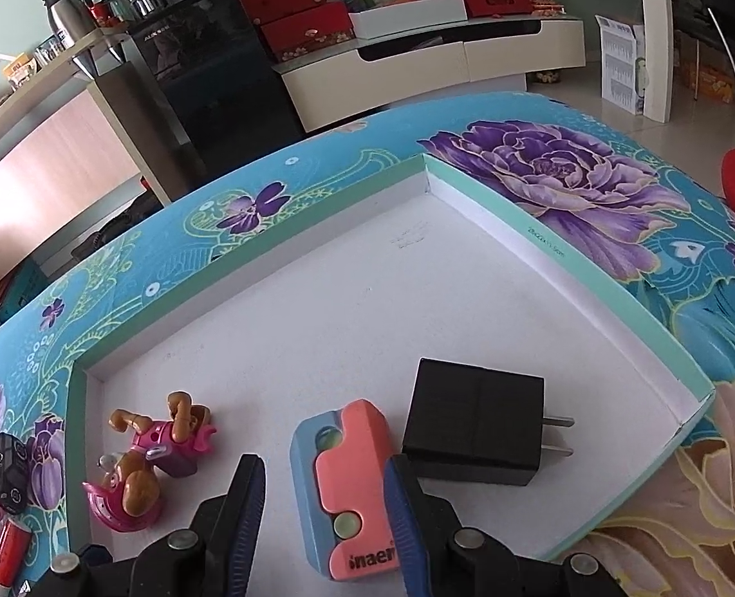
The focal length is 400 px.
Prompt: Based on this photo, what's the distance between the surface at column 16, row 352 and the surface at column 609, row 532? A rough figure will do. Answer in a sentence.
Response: Measured in 3D, the distance from the surface at column 16, row 352 to the surface at column 609, row 532 is 52 cm.

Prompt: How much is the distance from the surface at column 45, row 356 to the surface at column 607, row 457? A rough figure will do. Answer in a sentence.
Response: The distance of the surface at column 45, row 356 from the surface at column 607, row 457 is about 43 cm.

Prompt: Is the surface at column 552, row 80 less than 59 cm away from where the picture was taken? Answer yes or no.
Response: no

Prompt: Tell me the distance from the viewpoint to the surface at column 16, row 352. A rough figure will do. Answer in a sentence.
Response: The camera depth at the surface at column 16, row 352 is 31 cm.

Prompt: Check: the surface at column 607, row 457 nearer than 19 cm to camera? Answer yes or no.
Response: yes

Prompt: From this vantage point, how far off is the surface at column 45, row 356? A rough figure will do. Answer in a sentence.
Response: The distance from the camera to the surface at column 45, row 356 comes out to 28 cm.

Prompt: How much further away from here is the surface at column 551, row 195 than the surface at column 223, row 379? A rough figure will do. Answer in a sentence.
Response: From the camera, the surface at column 551, row 195 is more distant than the surface at column 223, row 379 by 4 cm.

